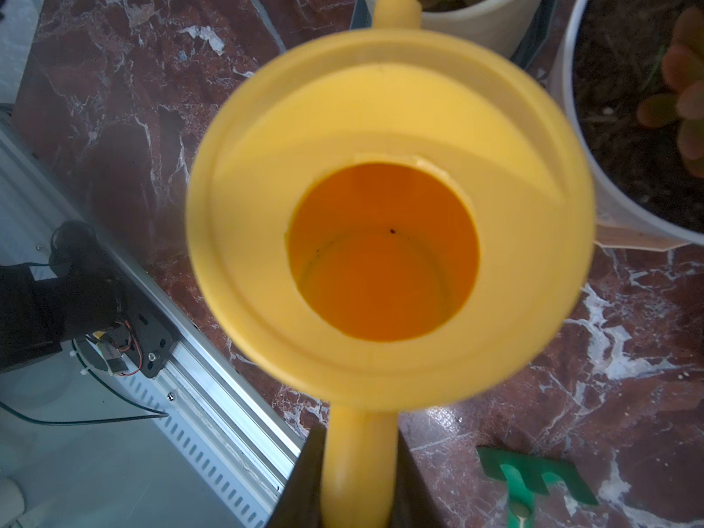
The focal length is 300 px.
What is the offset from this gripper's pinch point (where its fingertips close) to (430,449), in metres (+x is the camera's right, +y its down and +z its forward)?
(0.071, 0.106, 0.174)

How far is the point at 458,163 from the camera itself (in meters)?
0.066

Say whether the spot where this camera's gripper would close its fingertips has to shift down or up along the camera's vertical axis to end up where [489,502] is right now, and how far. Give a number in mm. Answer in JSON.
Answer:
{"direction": "down", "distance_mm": 144}

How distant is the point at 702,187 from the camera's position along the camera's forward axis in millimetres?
123

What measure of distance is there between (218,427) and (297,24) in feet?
1.280

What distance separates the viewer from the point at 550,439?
23.9 centimetres

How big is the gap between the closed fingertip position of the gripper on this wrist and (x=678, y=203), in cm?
16.2

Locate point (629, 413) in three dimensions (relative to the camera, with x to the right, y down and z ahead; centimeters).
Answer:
(20.8, 10.4, 22.0)

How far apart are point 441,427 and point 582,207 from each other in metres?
0.251

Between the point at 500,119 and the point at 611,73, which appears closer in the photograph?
the point at 500,119

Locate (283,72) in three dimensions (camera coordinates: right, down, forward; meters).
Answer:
(-0.018, -0.046, 0.077)

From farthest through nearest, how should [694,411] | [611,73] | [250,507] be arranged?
1. [250,507]
2. [694,411]
3. [611,73]

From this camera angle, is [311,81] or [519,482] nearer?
[311,81]

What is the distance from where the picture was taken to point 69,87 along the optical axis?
344 millimetres

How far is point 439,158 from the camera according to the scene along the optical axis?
6.7 cm

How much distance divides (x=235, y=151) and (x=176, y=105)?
1.000ft

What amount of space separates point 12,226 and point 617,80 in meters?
0.630

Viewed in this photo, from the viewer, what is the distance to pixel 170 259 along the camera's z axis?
0.331 meters

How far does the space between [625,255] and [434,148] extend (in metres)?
0.226

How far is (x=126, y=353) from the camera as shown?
354 mm

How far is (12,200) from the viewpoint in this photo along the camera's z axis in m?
0.394

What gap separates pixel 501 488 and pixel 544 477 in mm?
41

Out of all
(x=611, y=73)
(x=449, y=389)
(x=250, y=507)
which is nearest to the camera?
(x=449, y=389)

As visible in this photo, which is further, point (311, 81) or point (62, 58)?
point (62, 58)

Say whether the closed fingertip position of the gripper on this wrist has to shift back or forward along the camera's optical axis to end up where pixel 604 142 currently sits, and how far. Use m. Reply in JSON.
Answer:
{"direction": "forward", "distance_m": 0.035}

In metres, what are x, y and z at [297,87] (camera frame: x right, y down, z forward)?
(-0.013, -0.039, 0.072)

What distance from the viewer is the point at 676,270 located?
0.202 m
